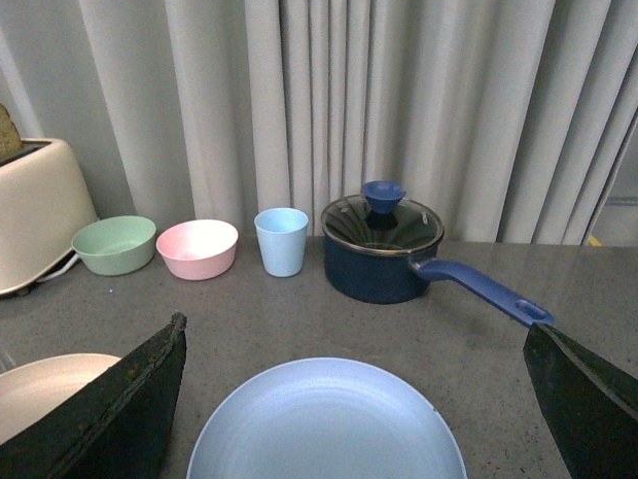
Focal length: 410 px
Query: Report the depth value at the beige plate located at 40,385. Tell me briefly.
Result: Roughly 40.3 cm.
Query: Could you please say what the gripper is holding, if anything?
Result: The gripper isn't holding anything.
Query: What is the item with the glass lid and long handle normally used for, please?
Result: Cooking food
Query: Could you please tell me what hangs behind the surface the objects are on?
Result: Light grey curtains
